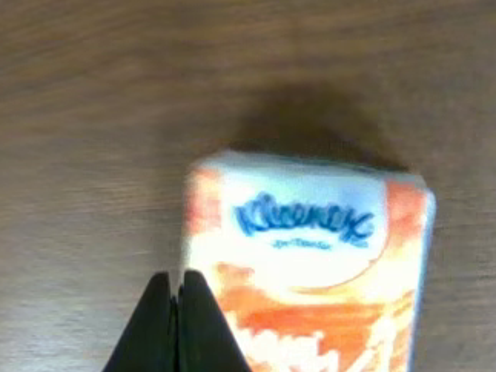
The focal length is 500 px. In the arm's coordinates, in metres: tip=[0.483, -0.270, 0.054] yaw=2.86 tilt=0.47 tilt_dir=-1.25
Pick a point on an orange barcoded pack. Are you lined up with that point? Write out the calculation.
Orange barcoded pack: pixel (309, 228)
Spot straight below the gripper: (204, 257)
Offset right in the image ≈ 0.024 m
Offset up in the image ≈ 0.009 m
Image right, in the arm's axes = (cos(yaw), sin(yaw)) = (cos(2.86), sin(2.86)) = (-0.961, 0.278)
Image up, in the arm's axes = (-sin(yaw), cos(yaw)) = (-0.278, -0.961)
Move = offset right · image right + offset up · image up = 0.024 · (-0.961, 0.278) + 0.009 · (-0.278, -0.961) = (-0.026, -0.002) m
New position = tip + move = (0.483, -0.270) + (-0.026, -0.002) = (0.457, -0.272) m
Length of the move = √((-0.026)² + (-0.002)²) = 0.026 m
Lined up (within 0.02 m)? 0.026 ≥ 0.02, so no
